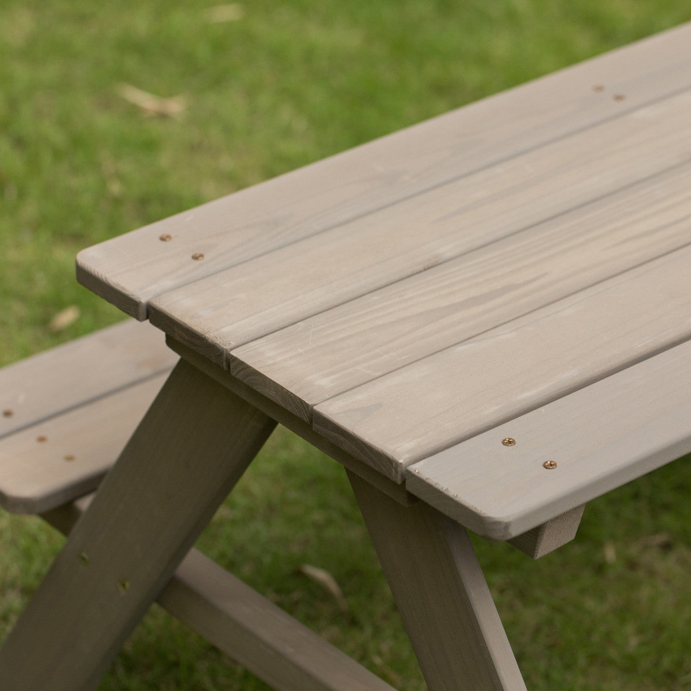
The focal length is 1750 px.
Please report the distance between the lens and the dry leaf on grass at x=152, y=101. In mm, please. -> 1792 mm
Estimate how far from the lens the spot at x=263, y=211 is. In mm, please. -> 1036 mm
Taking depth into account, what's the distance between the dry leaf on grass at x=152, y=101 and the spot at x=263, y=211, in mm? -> 790 mm
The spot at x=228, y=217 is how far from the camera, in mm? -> 1033 mm
